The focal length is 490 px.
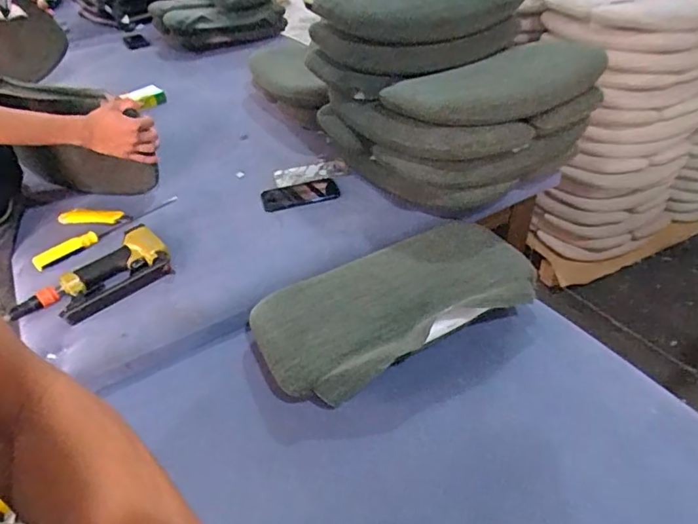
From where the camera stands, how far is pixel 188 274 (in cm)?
87.3

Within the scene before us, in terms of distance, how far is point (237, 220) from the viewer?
40.01 inches

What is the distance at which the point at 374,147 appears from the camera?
101.2 cm

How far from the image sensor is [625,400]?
0.655 m

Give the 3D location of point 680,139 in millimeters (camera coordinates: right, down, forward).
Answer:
(1034, -383, 1521)

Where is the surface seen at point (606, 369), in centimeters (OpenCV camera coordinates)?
(36.7, 15.4, 69.8)

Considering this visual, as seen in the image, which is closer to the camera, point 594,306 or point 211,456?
point 211,456

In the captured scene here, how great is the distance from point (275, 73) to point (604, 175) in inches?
42.64

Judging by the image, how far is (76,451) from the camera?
324mm

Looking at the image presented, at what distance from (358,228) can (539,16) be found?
108.2 centimetres

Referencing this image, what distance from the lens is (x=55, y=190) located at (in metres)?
1.140

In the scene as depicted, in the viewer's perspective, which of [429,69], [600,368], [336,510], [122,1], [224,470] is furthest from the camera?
[122,1]

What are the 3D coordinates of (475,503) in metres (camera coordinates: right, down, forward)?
(0.146, 0.278, 0.563)

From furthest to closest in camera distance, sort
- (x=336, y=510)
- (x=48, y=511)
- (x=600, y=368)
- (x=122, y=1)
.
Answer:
1. (x=122, y=1)
2. (x=600, y=368)
3. (x=336, y=510)
4. (x=48, y=511)

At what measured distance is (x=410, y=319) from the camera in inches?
28.60

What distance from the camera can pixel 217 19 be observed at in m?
1.969

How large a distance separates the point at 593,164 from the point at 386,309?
112.8 cm

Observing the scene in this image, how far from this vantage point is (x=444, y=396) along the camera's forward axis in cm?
68.2

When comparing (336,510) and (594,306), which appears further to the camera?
(594,306)

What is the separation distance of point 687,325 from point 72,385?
6.278ft

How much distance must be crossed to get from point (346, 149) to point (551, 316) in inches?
22.60

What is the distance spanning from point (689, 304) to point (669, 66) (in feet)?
2.772

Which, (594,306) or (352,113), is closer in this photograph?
(352,113)
